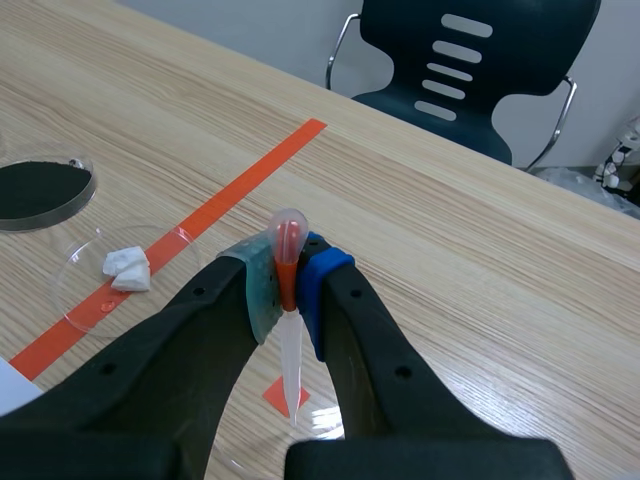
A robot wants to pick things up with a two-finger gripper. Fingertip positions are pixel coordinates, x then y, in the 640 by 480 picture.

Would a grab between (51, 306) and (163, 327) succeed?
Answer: No

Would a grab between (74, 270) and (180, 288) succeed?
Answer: Yes

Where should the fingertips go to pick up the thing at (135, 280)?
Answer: [[90, 289], [164, 258]]

